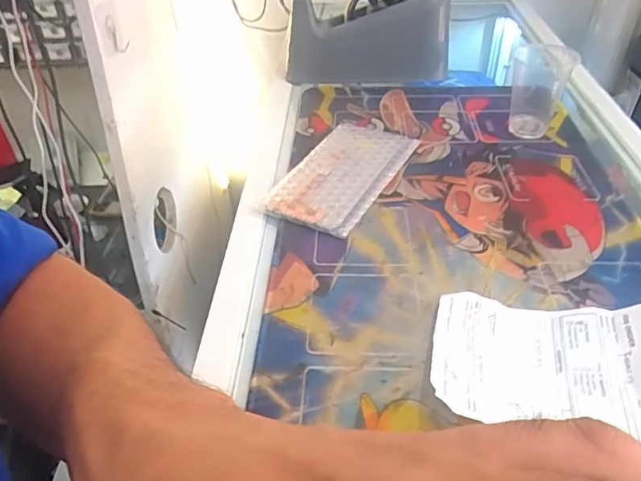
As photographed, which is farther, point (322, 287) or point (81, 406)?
point (322, 287)

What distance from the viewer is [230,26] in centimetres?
96.2

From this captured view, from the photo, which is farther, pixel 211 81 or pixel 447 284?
pixel 211 81

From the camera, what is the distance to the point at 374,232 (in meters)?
0.428

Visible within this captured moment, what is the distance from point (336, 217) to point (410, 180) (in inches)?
3.74

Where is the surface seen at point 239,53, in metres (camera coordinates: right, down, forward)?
(-0.155, -0.359, 0.989)

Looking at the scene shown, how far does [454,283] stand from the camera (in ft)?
1.259

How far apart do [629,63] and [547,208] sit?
60.4 cm

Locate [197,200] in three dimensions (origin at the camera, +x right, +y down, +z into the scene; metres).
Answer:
(-0.243, -0.081, 1.029)

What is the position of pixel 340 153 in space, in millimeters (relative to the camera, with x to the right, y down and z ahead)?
(20, -86, 511)

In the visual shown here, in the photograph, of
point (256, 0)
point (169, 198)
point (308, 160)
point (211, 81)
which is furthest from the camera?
point (211, 81)

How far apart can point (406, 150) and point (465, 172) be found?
6.2 centimetres

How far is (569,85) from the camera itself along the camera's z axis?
0.644 metres

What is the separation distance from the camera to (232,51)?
39.13 inches

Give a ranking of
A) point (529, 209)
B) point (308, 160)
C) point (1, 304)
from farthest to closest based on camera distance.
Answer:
point (308, 160) > point (529, 209) > point (1, 304)

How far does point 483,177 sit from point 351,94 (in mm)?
219

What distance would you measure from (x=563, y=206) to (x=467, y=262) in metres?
0.123

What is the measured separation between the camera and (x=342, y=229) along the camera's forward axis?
425 millimetres

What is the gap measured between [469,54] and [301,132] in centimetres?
60.0

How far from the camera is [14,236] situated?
29.4cm

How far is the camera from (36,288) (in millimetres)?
287

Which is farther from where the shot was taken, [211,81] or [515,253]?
[211,81]

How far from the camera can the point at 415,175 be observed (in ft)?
1.621
